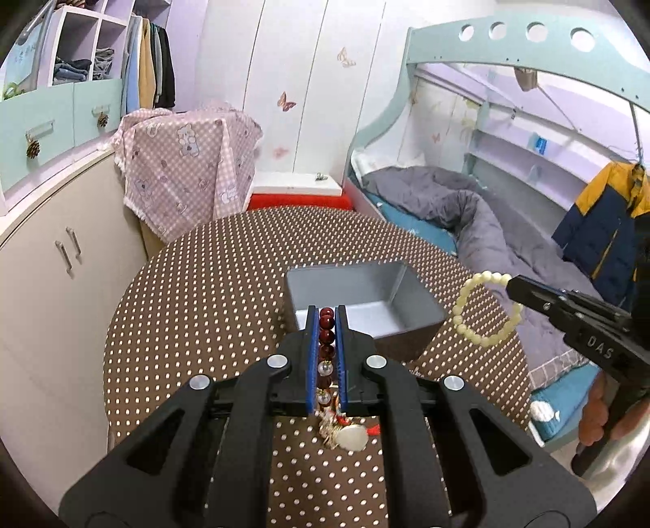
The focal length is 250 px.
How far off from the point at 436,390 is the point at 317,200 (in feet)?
4.785

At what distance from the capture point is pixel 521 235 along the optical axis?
1036 millimetres

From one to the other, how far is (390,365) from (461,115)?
2.236 meters

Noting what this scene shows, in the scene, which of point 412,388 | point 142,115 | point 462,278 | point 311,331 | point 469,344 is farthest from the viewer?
point 142,115

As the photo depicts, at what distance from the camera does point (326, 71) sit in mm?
1306

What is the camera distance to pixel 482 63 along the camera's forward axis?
0.754m

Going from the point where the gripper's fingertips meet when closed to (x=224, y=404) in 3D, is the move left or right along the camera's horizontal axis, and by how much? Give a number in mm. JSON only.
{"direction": "left", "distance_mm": 30}

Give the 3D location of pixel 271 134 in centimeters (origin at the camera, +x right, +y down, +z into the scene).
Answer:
(-35.6, -75.9, 148.0)

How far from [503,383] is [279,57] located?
68.37 inches

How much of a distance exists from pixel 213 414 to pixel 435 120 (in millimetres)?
2105

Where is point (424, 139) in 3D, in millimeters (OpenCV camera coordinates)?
(770, -877, 1721)

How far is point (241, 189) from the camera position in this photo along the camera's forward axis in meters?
1.283

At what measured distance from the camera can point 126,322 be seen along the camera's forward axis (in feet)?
0.686

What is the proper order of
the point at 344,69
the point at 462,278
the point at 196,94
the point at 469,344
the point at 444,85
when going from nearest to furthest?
the point at 469,344 → the point at 462,278 → the point at 196,94 → the point at 344,69 → the point at 444,85

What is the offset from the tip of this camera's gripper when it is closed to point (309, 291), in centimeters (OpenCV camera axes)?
(-1.7, 0.7, 13.7)

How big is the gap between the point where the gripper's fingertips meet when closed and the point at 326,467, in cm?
13.6

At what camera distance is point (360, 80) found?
1378 millimetres

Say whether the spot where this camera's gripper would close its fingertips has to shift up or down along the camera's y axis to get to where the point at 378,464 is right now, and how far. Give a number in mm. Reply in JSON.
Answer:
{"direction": "down", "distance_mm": 141}

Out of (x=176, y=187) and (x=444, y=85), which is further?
(x=444, y=85)

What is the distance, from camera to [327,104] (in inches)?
56.86

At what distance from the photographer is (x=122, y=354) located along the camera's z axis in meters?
0.178

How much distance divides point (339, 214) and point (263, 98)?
1.280 meters

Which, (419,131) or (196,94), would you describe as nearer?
(196,94)

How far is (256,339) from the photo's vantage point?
24.1cm

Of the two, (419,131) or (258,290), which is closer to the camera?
(258,290)

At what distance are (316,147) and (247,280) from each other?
149.6 cm

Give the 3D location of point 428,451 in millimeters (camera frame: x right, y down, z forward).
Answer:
(24, 47, 41)
